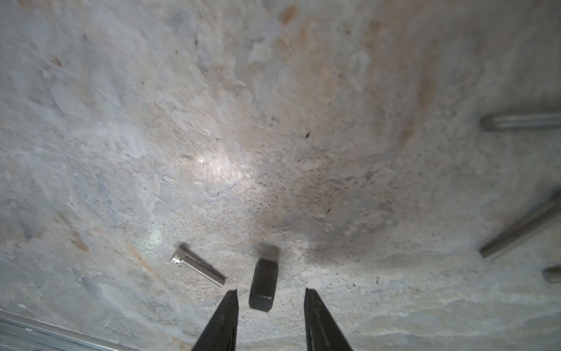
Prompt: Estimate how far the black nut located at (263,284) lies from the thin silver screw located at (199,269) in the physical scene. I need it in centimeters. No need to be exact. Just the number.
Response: 4

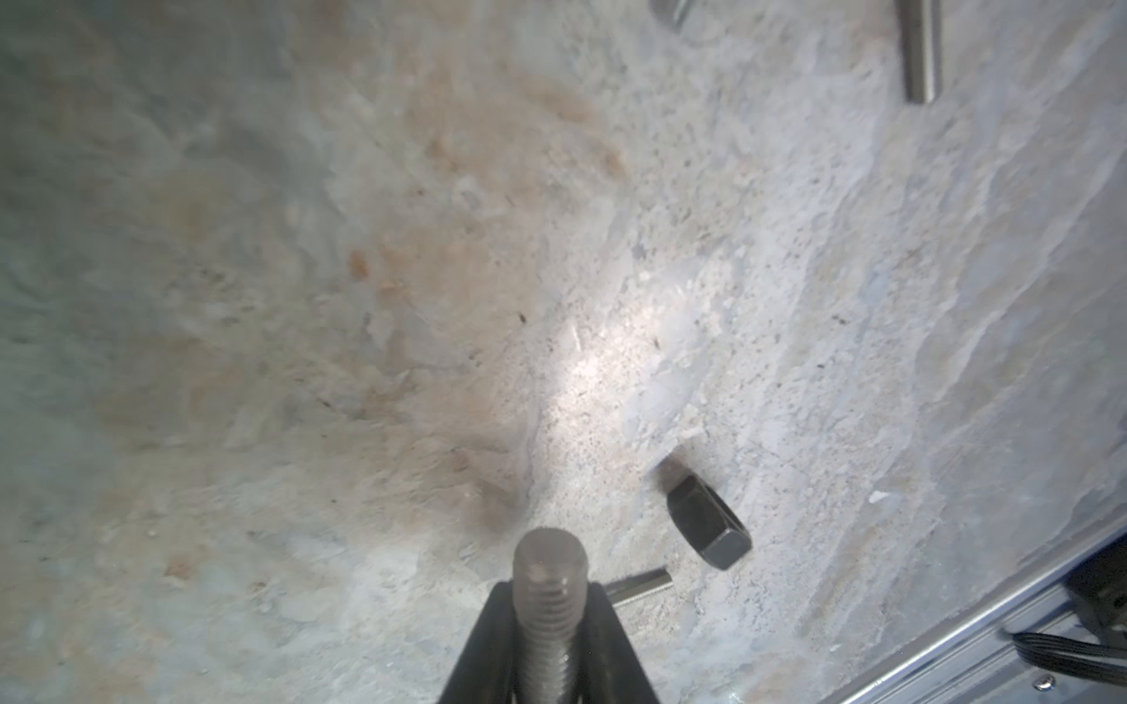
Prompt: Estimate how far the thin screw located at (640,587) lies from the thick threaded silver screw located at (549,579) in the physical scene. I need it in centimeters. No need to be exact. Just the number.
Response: 6

